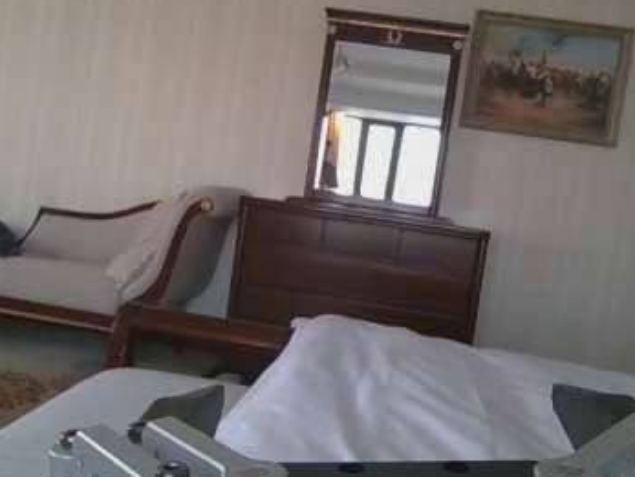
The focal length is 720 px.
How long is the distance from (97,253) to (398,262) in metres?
1.559

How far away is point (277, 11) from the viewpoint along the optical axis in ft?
12.119

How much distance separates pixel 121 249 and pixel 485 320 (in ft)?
6.188

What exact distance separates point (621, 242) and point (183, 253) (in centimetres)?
214.1

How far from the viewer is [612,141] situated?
353.3 cm

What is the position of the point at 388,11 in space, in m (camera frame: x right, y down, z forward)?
(0.366, -1.152, 3.635)

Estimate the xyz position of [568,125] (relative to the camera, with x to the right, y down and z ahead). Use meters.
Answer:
(1.261, -0.570, 3.555)

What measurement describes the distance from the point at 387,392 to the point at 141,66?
297.4 cm

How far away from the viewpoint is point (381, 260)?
10.646 ft

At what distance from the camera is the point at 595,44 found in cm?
352.3

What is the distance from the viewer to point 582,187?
11.693 ft

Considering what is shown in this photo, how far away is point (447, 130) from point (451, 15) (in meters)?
0.585

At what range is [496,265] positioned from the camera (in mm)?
3625

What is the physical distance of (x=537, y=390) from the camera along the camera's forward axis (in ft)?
4.468

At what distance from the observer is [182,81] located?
3759 millimetres

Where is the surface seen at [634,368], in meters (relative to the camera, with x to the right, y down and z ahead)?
(1.599, 0.656, 3.559)

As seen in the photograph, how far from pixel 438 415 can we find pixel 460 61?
2.768 m

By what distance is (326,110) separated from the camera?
3.648m

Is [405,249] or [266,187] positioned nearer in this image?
[405,249]

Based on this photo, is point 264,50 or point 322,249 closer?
point 322,249

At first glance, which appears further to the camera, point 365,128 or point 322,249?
point 365,128
